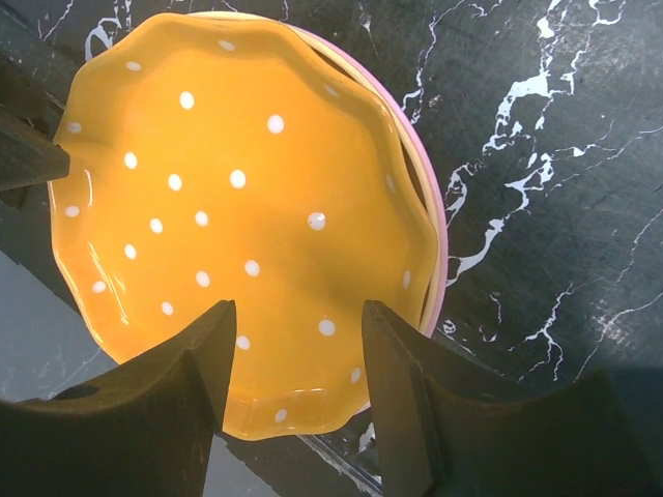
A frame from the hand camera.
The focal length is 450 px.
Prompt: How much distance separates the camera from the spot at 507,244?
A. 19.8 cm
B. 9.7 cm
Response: A

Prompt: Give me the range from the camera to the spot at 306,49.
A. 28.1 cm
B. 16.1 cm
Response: B

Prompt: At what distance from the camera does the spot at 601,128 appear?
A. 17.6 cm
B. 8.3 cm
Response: A

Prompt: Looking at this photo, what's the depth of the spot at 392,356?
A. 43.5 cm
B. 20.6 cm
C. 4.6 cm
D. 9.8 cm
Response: D

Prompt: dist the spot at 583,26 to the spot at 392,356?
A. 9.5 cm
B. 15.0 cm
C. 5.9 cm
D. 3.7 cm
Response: B

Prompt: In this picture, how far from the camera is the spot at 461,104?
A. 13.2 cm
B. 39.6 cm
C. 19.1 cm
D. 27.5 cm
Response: C

